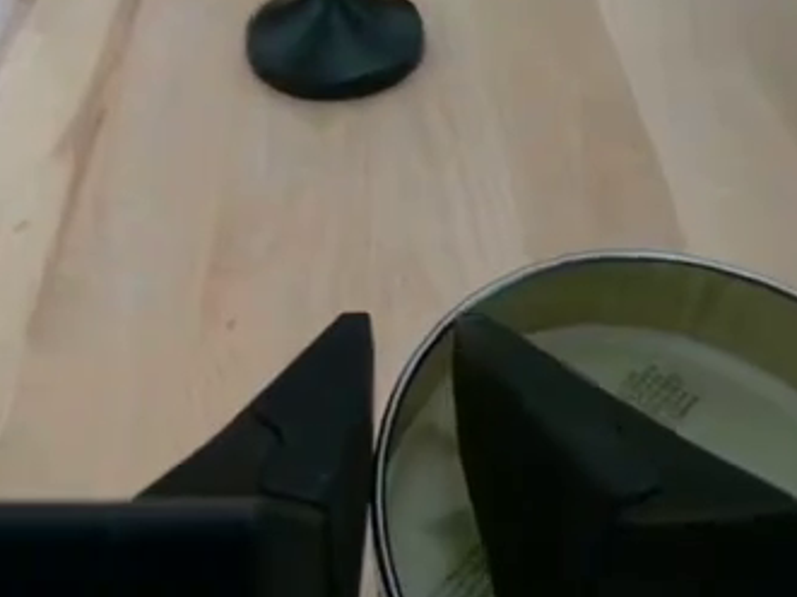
Input: How far apart are the fingertips and the can?
[a] 1.1 centimetres
[b] 2.3 centimetres
[c] 5.0 centimetres
Output: c
